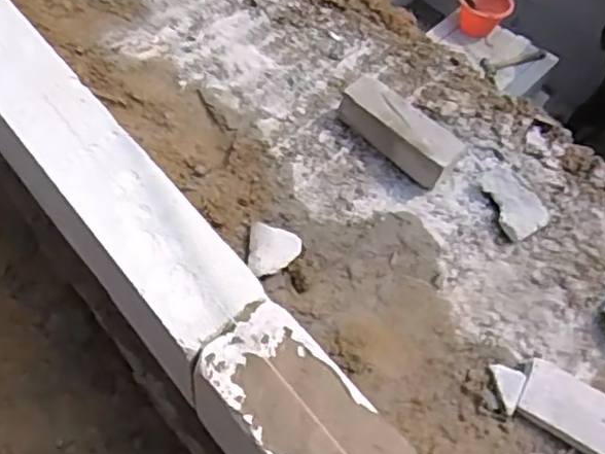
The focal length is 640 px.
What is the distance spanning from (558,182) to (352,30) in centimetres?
41.8

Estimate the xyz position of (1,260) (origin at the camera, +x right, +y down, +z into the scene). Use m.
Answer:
(-0.462, 0.051, 0.960)

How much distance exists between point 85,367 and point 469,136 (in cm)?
65.3

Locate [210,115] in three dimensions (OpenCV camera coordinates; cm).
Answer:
(-14.5, -17.4, 98.4)

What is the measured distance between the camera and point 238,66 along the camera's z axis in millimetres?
1038

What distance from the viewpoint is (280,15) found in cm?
110.3

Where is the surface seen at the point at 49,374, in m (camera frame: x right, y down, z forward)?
(-0.357, 0.205, 0.898)

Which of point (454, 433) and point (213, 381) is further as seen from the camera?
point (454, 433)

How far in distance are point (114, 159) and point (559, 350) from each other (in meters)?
0.610

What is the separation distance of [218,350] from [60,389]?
42.6 cm

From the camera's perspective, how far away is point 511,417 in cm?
80.4

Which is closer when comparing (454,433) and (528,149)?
(454,433)

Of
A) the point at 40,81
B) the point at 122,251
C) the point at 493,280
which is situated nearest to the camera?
the point at 122,251

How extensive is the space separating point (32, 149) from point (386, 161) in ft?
1.708

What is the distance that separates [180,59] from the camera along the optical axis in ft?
3.341

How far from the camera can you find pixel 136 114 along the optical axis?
959mm

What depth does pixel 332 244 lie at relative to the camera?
0.901 metres

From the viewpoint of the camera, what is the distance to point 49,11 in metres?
1.051

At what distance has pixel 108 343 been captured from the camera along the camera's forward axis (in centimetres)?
88.1

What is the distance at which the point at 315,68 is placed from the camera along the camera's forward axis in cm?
104.3

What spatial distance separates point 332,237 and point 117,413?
37.5cm

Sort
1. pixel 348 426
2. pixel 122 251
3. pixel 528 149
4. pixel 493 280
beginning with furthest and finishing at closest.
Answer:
pixel 528 149 → pixel 493 280 → pixel 122 251 → pixel 348 426
